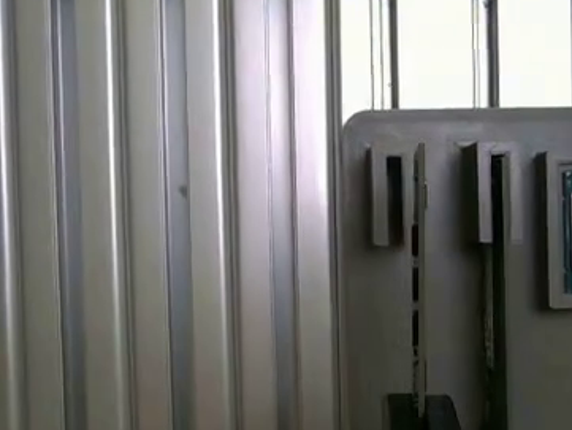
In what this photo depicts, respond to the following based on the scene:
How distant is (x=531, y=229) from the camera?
223mm

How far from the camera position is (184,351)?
0.800 feet

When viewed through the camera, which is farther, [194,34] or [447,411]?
[194,34]

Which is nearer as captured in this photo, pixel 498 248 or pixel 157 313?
pixel 498 248

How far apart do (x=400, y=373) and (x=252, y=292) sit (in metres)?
0.06

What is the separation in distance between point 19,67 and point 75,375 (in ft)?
0.39

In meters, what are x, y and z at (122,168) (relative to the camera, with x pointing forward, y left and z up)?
(0.246, 0.061, 0.017)

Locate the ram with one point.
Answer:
(420, 289)

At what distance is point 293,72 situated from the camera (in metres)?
0.24

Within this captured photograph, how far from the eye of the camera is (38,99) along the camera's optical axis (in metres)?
0.25

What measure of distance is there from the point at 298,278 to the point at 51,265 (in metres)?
0.09

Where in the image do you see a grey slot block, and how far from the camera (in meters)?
[385,195], 0.211 meters

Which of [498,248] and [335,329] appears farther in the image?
[335,329]

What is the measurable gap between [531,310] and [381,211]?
72 mm

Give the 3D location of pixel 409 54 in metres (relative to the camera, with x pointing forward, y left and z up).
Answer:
(0.238, -0.048, 0.062)

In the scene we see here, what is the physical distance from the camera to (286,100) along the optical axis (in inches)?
9.58

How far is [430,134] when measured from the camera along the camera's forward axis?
0.751 ft

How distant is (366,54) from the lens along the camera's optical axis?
239 millimetres

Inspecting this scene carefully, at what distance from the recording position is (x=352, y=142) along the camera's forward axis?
0.23 meters
